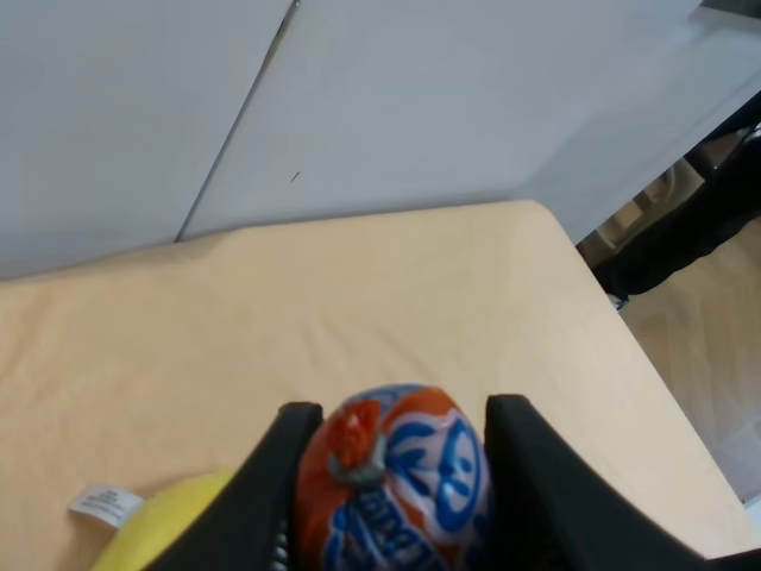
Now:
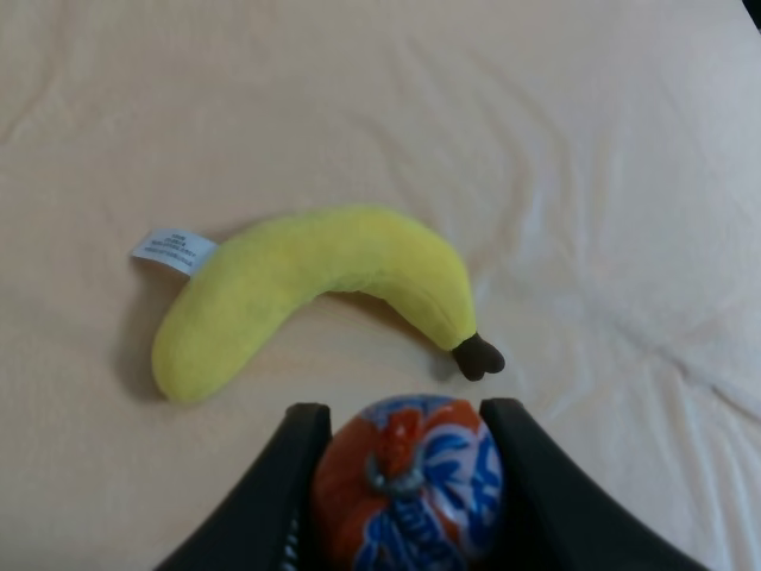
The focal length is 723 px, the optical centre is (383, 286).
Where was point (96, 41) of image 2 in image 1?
[61, 325]
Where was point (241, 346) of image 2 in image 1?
out of view
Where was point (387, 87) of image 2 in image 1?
[302, 355]
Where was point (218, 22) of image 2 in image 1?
[164, 307]
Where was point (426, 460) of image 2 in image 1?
moved
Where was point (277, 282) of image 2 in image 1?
hidden
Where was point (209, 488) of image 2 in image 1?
out of view
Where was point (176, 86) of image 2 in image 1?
[124, 360]
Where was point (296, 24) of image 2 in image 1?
[229, 306]
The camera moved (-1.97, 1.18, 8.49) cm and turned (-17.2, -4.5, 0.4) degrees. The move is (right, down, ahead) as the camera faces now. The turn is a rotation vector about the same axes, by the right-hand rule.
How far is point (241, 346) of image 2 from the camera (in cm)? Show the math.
Match in image 1: out of view, so can't triangulate
Estimated depth ≈ 31.5 cm
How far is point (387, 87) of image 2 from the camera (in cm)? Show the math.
Match in image 1: (302, 355)
Lens distortion: small
Without the rotation = (302, 355) rotated by (17.2, 4.5, -0.4) degrees = (358, 136)
Disparity in y = 136 − 87 = 49 px
Pixels from centre = 136 − 286 = -150 px
Depth = (focal length × move down − pixels from centre × move ahead) / disparity = (723 × 1.18 − (-150) × 8.49) / 49 = (853.14 − (-1273.5)) / 49 = 2126.64 / 49 = 43.4 cm
